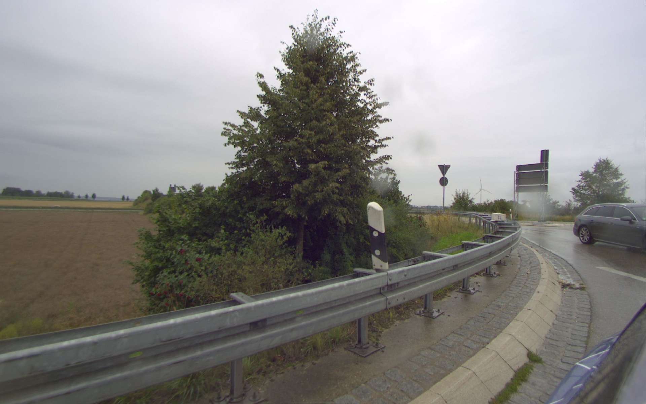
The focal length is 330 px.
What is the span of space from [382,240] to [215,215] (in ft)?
17.0

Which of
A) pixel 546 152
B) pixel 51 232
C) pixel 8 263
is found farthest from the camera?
pixel 51 232

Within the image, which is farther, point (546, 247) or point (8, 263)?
point (8, 263)

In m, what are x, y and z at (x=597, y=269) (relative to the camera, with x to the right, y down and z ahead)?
(5.87, 1.45, 7.02)

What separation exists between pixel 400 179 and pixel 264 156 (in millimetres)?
9302

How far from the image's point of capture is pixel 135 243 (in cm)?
860

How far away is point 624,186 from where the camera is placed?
34.3 metres

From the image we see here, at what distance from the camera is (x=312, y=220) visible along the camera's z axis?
979 cm

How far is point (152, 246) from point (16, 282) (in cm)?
3405

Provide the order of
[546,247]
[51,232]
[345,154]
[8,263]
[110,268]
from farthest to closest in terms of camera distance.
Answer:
[51,232] > [8,263] > [110,268] > [546,247] > [345,154]

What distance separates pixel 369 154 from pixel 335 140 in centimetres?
150

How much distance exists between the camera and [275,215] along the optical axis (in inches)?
343

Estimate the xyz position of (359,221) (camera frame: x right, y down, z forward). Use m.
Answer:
(1.25, 0.67, 10.07)

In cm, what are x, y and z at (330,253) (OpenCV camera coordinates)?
(33, 153, 960)

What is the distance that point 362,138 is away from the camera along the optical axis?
32.8 ft

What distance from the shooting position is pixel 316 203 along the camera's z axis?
8184 millimetres

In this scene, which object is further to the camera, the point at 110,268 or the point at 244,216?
the point at 110,268

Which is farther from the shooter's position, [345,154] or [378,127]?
[378,127]

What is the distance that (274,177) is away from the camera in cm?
855

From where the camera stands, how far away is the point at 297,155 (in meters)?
7.88

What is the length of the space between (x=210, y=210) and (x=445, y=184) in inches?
657

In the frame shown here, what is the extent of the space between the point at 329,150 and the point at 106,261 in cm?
4304

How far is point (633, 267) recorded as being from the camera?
7.19 metres
